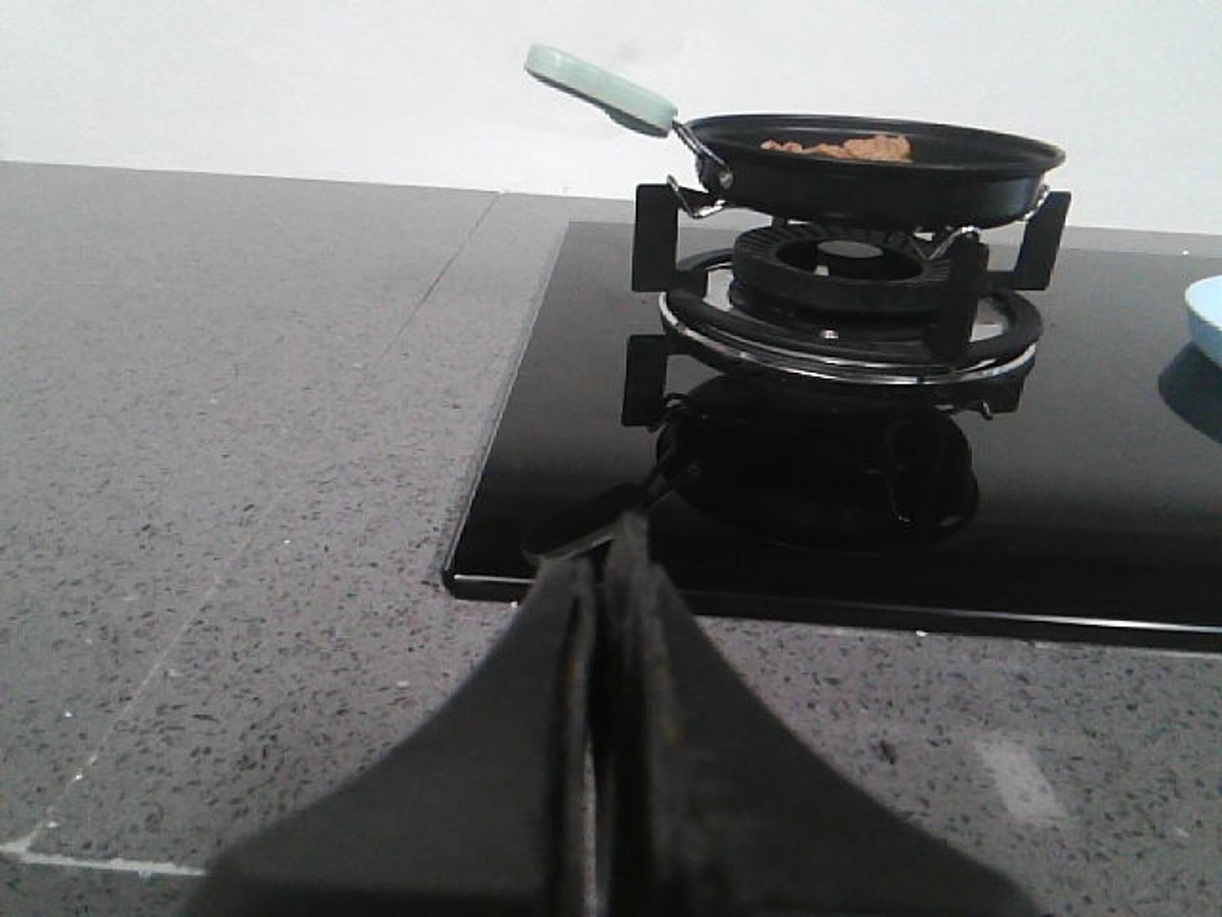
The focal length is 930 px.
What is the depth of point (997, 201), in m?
0.36
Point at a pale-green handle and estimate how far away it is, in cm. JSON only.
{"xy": [598, 85], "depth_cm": 36.1}
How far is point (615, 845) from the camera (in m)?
0.09
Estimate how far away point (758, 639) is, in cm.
24.1
